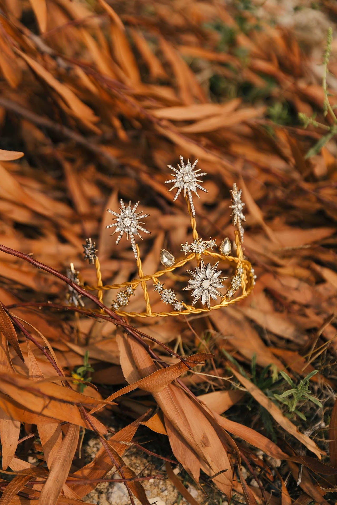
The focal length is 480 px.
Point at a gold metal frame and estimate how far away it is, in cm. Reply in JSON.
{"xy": [180, 263], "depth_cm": 39.1}
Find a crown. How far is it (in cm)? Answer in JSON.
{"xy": [192, 257], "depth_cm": 39.7}
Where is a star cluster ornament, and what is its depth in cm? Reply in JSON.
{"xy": [186, 181], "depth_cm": 39.6}
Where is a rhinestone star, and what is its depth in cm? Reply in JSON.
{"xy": [128, 223], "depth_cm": 39.4}
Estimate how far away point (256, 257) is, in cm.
45.5
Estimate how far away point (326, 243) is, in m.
0.45
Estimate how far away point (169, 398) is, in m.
0.33
